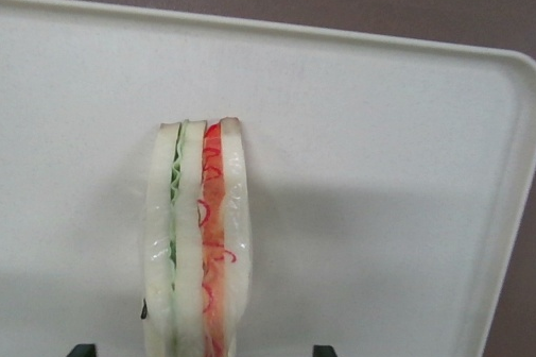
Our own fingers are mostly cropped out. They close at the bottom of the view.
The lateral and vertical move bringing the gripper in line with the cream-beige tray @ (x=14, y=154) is 117 mm to the left and 79 mm up.
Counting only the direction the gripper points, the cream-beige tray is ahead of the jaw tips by 88 mm.
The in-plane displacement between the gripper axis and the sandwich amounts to 7 mm to the left and 36 mm up.
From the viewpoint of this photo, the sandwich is 183 mm away.
